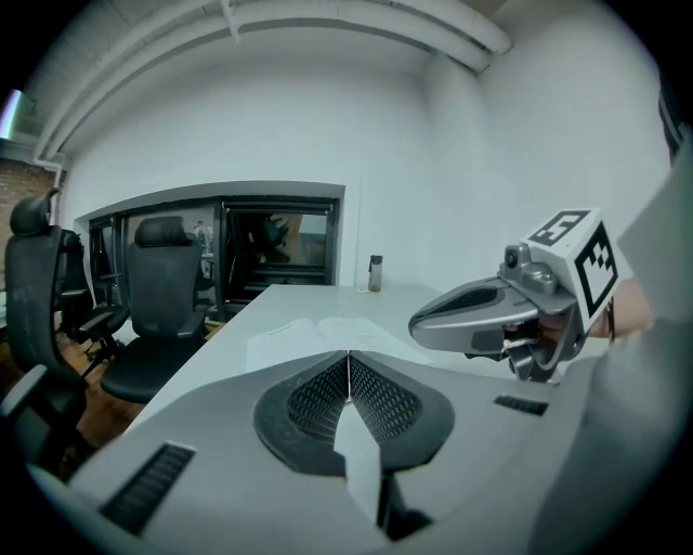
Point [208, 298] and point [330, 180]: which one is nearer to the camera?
point [330, 180]
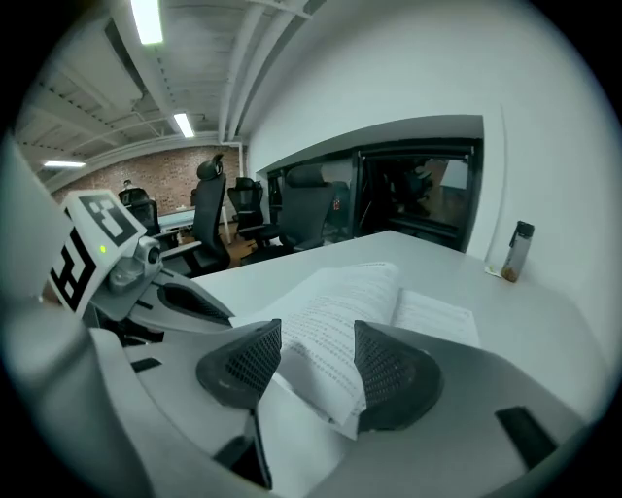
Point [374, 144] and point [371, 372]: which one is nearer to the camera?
point [371, 372]
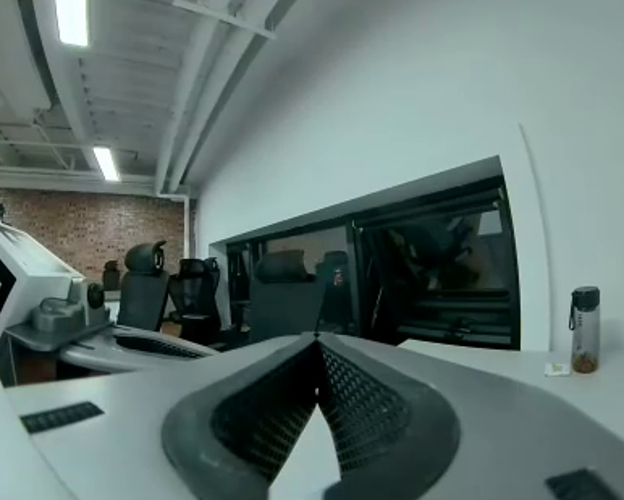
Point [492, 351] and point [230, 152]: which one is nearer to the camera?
point [492, 351]
